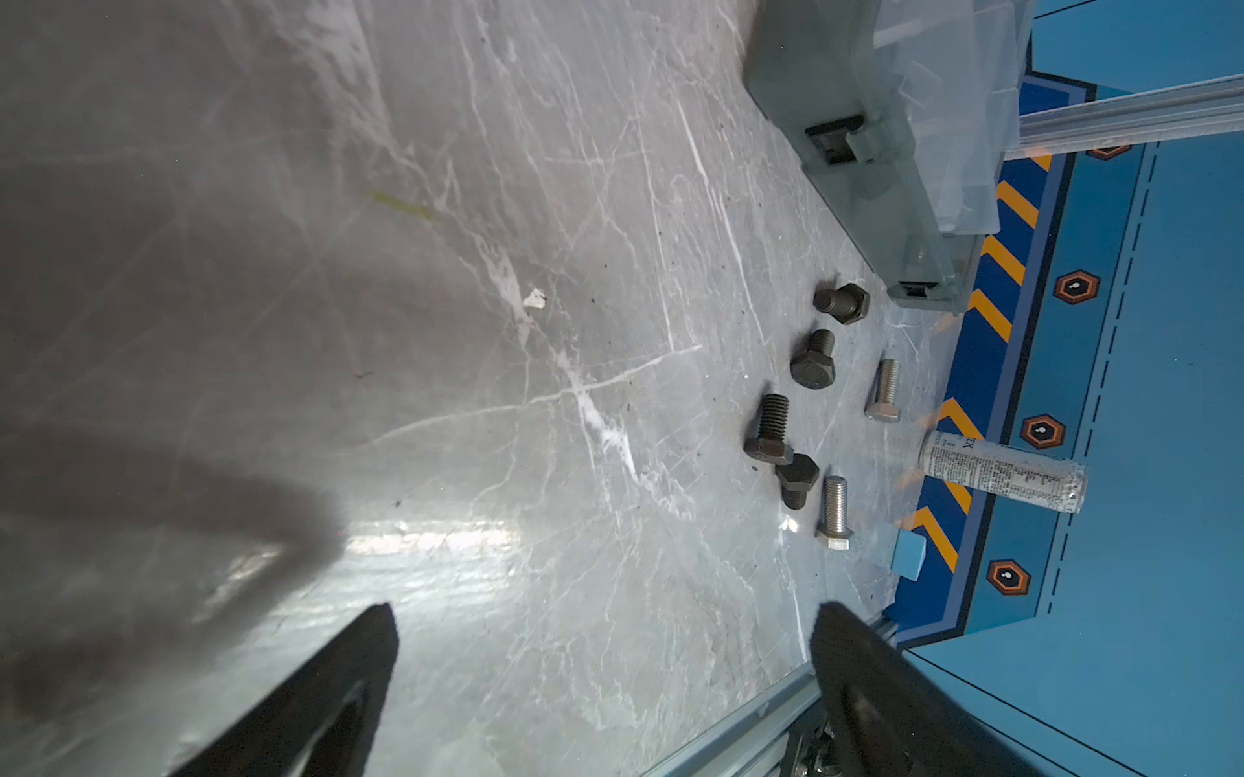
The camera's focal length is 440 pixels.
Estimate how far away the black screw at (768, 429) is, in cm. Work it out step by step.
True size ≈ 3.6 cm
Opposite edges: (768, 394), (768, 463)
Size in the image = 463 - 394 = 69 px
Depth = focal length · true size / size in the image = 440 · 3.6 / 69 = 23.0 cm
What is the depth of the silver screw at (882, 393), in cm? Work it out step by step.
True size ≈ 5.2 cm
Opposite edges: (882, 360), (882, 421)
Size in the image = 421 - 360 = 61 px
Depth = focal length · true size / size in the image = 440 · 5.2 / 61 = 37.5 cm
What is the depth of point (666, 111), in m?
0.157
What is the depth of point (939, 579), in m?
0.656
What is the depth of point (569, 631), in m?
0.170
